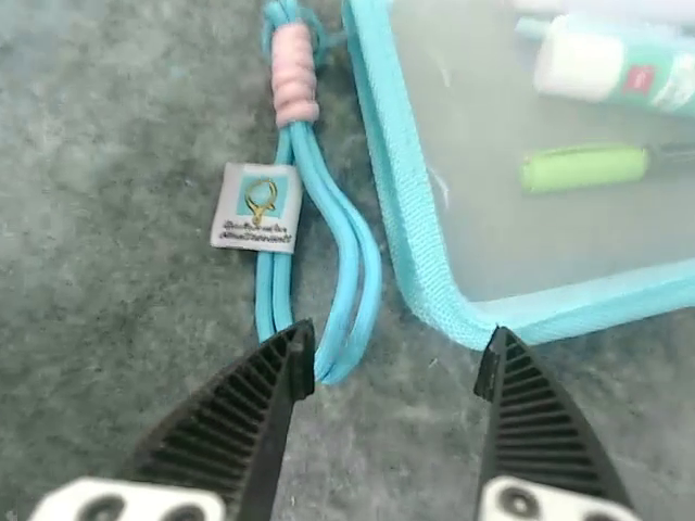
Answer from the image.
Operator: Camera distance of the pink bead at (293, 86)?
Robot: 17.2 cm
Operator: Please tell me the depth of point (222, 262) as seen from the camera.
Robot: 17.3 cm
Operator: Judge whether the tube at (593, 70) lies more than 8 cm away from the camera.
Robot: yes
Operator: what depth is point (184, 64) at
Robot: 18.1 cm
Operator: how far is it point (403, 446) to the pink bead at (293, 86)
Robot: 13.0 cm
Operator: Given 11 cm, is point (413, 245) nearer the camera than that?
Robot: no
